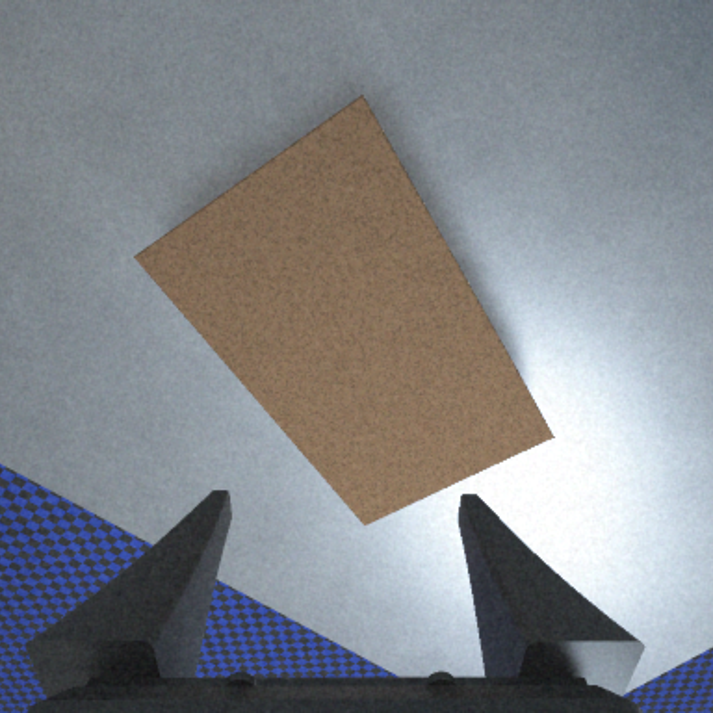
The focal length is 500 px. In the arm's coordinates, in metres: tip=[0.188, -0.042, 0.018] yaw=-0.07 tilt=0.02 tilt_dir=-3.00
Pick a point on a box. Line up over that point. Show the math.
Box: pixel (350, 320)
Where the gripper would land: (354, 342)
Gap right in the image ≈ -0.003 m
Gap up in the image ≈ 0.012 m
Image right, in the arm's axes = (cos(yaw), sin(yaw)) = (cos(-0.07), sin(-0.07)) = (0.998, -0.070)
Image up, in the arm's axes = (-sin(yaw), cos(yaw)) = (0.070, 0.998)
Move = gap right · image right + gap up · image up = -0.003 · (0.998, -0.070) + 0.012 · (0.070, 0.998) = (-0.002, 0.012) m
New position = tip + move = (0.188, -0.042) + (-0.002, 0.012) = (0.186, -0.030) m
Length of the move = √((-0.002)² + 0.012²) = 0.012 m
Lined up before the move (within 0.02 m)? 0.012 < 0.02, so yes
